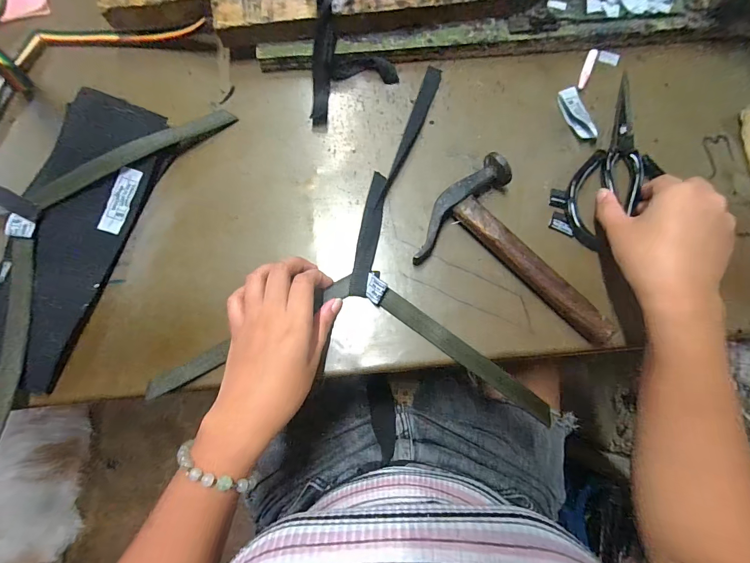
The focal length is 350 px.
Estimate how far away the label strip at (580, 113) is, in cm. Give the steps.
Edges: (563, 89), (589, 140)
Actual span ≈ 5.7 cm
Apparent span = sqrt((589 - 563)^2 + (140 - 89)^2) = 57 px
Depth = focal length * actual span / apparent span = 350 * 5.7 / 57 = 35.0 cm
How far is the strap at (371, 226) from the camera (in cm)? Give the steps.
Edges: (145, 397), (538, 397)
Actual span ≈ 37.1 cm
Apparent span = 538 - 145 = 393 px
Depth = focal length * actual span / apparent span = 350 * 37.1 / 393 = 33.0 cm
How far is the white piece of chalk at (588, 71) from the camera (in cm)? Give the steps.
Edges: (595, 49), (578, 90)
Actual span ≈ 4.5 cm
Apparent span = sqrt((595 - 578)^2 + (90 - 49)^2) = 44 px
Depth = focal length * actual span / apparent span = 350 * 4.5 / 44 = 35.8 cm
